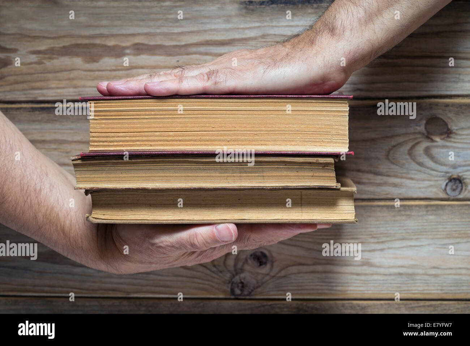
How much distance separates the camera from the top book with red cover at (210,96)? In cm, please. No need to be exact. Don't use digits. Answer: Thirty-two centimetres
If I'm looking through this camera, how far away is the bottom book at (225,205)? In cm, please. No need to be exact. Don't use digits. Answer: Thirty-four centimetres
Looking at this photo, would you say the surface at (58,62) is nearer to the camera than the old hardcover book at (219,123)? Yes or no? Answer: No
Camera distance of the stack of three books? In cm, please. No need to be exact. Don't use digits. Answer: Thirty-two centimetres
